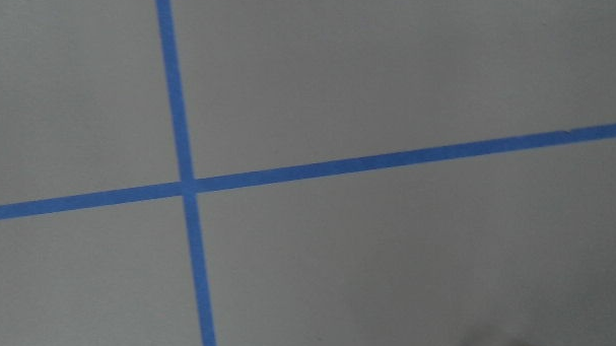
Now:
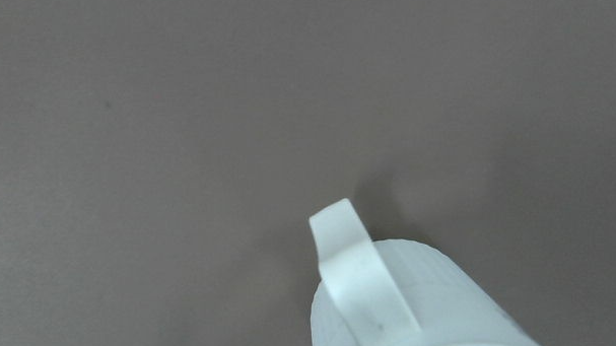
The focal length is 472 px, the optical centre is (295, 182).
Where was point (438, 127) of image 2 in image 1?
[526, 275]
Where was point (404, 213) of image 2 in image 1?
[526, 334]
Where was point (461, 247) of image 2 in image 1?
[569, 341]
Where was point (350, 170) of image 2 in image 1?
[483, 321]
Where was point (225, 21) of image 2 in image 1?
[375, 263]
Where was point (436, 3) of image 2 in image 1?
[496, 205]
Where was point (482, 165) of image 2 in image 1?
[562, 288]
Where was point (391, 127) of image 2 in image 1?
[497, 286]
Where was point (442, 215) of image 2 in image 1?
[550, 326]
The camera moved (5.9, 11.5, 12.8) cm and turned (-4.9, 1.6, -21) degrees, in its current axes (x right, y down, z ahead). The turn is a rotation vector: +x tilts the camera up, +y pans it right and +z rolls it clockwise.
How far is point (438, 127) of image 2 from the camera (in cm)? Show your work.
Match in image 1: (526, 275)
Lens distortion: small
Without the rotation = (526, 275) rotated by (4.9, -1.6, 21) degrees = (466, 305)
Disparity in y = 305 - 127 = 178 px
Pixels from centre = 305 - 182 = 123 px
Depth = (focal length · move down - pixels from centre · move ahead) / disparity = (472 · 11.5 - 123 · 12.8) / 178 = (5428 - 1574.4) / 178 = 3853.6 / 178 = 21.6 cm
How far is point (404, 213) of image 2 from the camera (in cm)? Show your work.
Match in image 1: (526, 334)
Lens distortion: small
Without the rotation = (526, 334) rotated by (4.9, -1.6, 21) degrees = (444, 357)
Disparity in y = 357 - 213 = 144 px
Pixels from centre = 357 - 182 = 175 px
Depth = (focal length · move down - pixels from centre · move ahead) / disparity = (472 · 11.5 - 175 · 12.8) / 144 = (5428 - 2240) / 144 = 3188 / 144 = 22.1 cm
